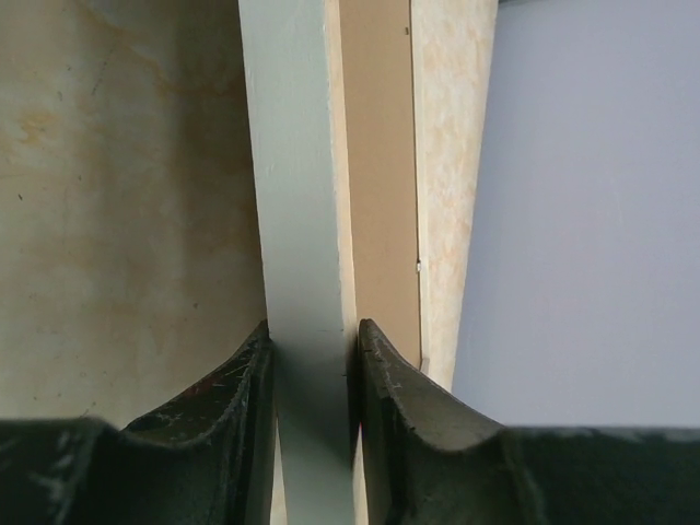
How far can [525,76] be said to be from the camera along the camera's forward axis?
2.305 ft

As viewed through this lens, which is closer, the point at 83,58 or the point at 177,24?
the point at 83,58

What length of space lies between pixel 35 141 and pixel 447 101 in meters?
0.446

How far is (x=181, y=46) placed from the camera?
22.0 centimetres

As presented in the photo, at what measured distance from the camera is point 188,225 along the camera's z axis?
0.751 ft

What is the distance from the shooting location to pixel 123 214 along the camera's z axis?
198 millimetres

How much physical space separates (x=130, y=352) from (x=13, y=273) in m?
0.060

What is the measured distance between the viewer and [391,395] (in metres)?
0.088

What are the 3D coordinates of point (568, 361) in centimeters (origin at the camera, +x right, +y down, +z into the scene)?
(27.1, 12.3, 59.4)

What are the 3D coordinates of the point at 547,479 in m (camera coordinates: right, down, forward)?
(0.013, 0.014, 0.032)

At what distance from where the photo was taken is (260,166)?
0.114m

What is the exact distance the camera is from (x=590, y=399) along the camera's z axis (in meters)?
0.573

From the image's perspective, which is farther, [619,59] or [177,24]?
[619,59]

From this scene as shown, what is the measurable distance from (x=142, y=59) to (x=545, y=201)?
570 millimetres

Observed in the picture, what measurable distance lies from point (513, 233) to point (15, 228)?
604mm

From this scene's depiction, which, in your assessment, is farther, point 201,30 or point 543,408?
point 543,408

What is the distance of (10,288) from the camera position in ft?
0.532

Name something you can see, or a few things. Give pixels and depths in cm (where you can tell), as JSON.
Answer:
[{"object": "brown board", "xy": [382, 164]}, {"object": "grey wall", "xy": [636, 219], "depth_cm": 59.1}]
